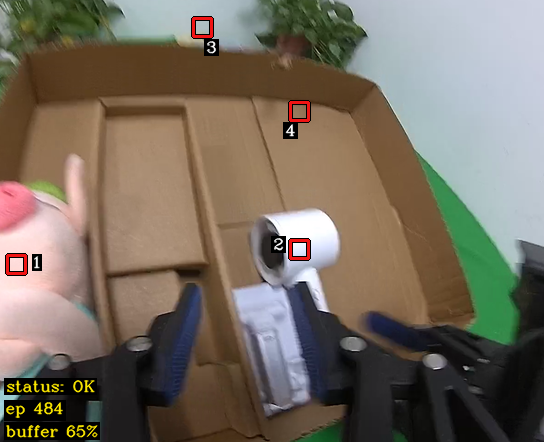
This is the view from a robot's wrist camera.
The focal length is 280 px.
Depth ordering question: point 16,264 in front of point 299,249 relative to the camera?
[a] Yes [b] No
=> [a]
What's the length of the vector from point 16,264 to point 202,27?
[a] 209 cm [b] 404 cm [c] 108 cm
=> [c]
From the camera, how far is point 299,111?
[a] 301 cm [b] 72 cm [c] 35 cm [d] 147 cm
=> [c]
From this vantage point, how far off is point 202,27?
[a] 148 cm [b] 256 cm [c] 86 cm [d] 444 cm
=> [c]
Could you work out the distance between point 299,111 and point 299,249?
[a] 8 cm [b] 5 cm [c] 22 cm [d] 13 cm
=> [c]
